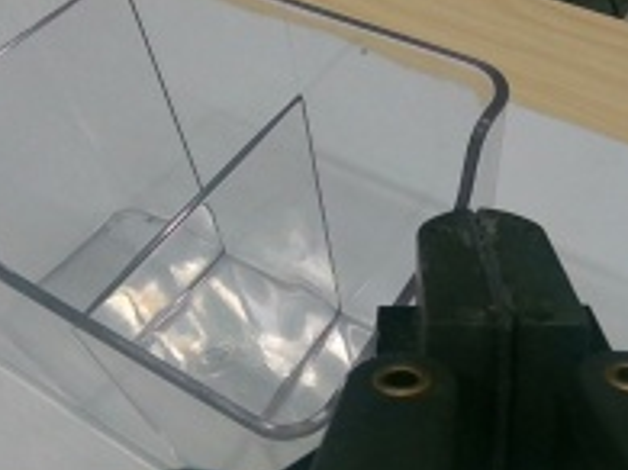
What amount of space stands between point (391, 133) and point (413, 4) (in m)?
0.198

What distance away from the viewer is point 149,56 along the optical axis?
0.174 meters

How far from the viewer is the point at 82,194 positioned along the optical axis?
0.705 ft

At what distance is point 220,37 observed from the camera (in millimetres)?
156

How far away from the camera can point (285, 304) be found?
0.193 metres

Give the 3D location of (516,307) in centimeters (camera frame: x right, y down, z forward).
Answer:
(2.2, 0.8, 7.4)

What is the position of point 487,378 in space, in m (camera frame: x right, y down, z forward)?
(0.019, 0.015, 0.073)

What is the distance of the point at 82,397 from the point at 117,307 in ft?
0.095

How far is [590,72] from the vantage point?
0.916 ft

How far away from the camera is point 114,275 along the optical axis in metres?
0.214

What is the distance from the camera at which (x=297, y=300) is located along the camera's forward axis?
0.192m

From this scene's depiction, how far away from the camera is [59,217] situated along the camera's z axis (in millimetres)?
216

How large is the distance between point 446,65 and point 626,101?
18.4cm

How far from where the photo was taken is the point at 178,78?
0.175 metres

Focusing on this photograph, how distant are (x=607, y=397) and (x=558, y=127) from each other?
7.32 inches

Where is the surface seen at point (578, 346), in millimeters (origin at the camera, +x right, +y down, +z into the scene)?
(28, 12, 71)

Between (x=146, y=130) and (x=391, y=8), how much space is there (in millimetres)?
168
